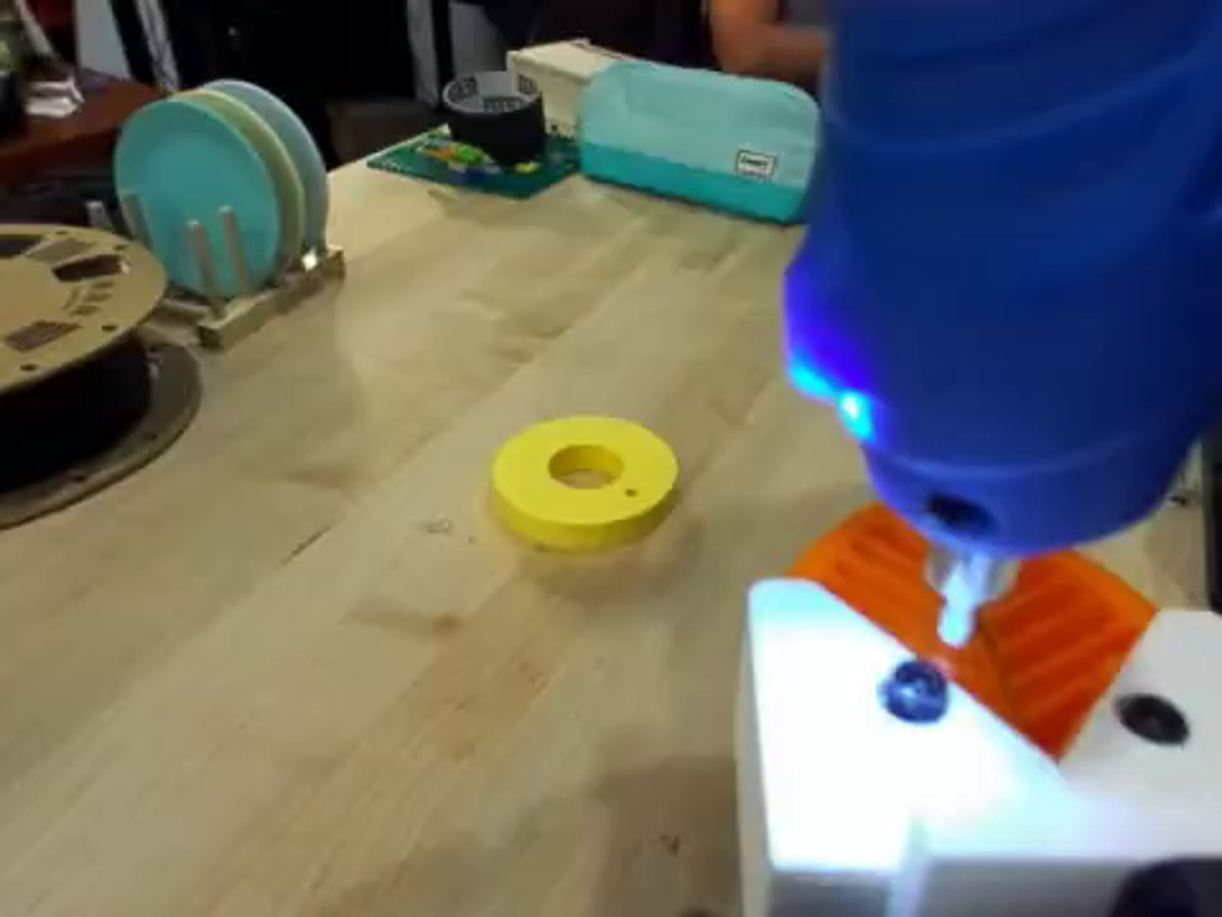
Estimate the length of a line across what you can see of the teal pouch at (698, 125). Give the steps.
True size ≈ 10.2 cm
Opposite edges: (684, 197), (709, 72)
Size in the image = sqrt((709 - 684)^2 + (197 - 72)^2) = 127 px
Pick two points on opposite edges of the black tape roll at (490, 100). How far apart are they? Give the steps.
True size ≈ 8.2 cm
Opposite edges: (448, 122), (544, 114)
Size in the image = sqrt((544 - 448)^2 + (122 - 114)^2) = 96 px
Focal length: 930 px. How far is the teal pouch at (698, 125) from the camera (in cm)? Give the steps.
Depth = focal length * true size / size in the image = 930 * 10.2 / 127 = 74.7 cm
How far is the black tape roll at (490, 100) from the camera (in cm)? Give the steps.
Depth = focal length * true size / size in the image = 930 * 8.2 / 96 = 79.4 cm
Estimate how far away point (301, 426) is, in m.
0.495
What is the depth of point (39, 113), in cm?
120.7
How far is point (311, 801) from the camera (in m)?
0.316
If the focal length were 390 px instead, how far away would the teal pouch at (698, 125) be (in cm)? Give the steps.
Depth = focal length * true size / size in the image = 390 * 10.2 / 127 = 31.3 cm
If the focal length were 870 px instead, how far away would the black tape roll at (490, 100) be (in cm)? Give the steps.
Depth = focal length * true size / size in the image = 870 * 8.2 / 96 = 74.3 cm
